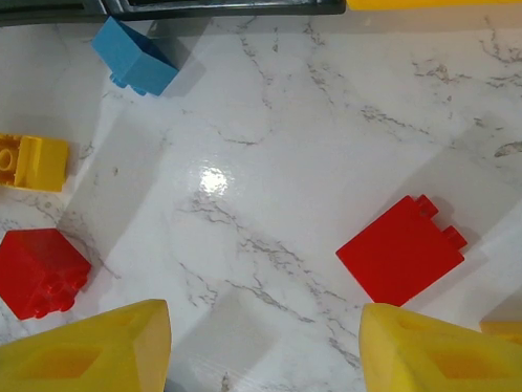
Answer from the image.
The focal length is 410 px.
**Question:** Compared with the red lego seen at (401,254), which side edge of the frame is the stray blue brick seen at (135,61) closer to, left or right?
**Answer:** left

**Question:** When the stray blue brick seen at (135,61) is spotted before the red lego seen at (401,254) during a straight side-to-side glance across the photo, toward which side, left or right, is the glance moving?
**Answer:** right

